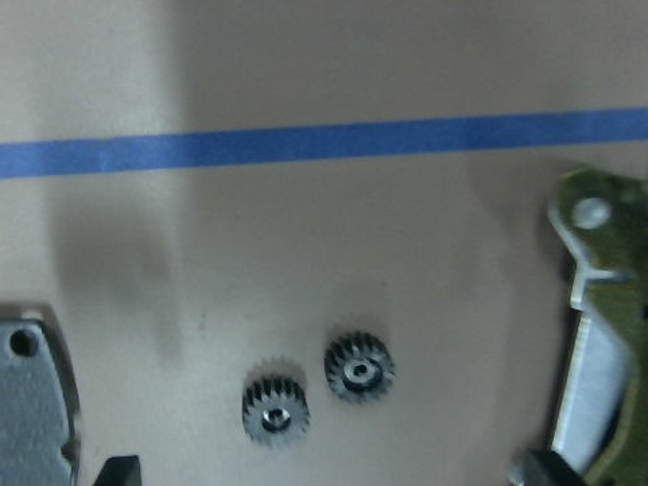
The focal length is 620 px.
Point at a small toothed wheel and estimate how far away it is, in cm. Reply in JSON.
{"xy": [359, 364], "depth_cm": 20.0}
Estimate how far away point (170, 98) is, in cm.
17.6
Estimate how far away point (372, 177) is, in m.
0.188
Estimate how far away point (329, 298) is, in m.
0.200
